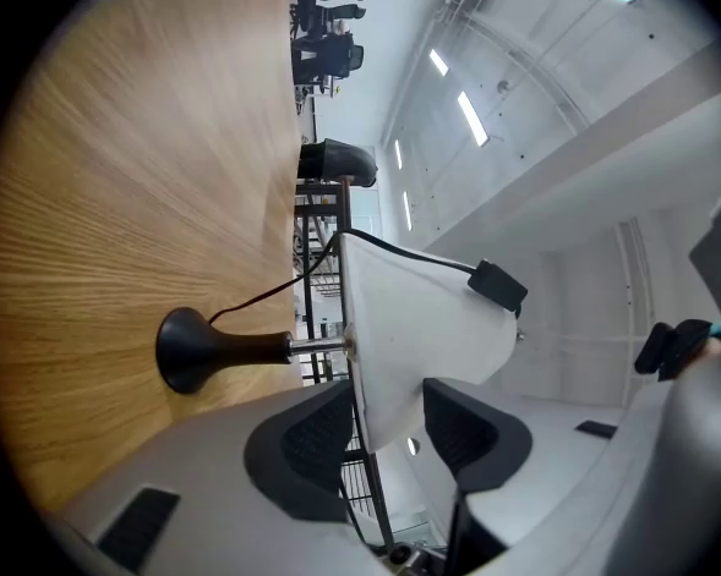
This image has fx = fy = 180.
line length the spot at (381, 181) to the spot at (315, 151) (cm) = 516
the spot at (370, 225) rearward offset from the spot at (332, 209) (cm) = 513
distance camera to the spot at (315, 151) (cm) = 175
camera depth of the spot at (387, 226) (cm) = 612
